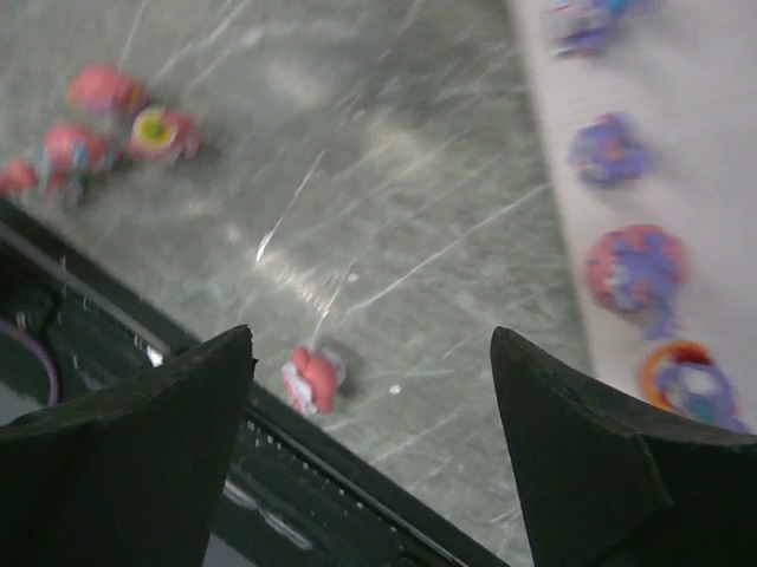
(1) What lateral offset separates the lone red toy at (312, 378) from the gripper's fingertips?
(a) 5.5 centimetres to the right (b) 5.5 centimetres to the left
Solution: (b)
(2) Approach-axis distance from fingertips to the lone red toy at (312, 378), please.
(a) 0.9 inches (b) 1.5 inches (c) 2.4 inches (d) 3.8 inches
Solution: (d)
